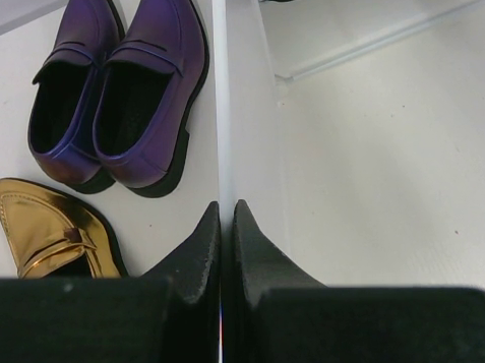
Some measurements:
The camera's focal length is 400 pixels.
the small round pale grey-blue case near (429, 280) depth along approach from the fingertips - Not visible
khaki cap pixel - Not in frame
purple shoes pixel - (145, 77)
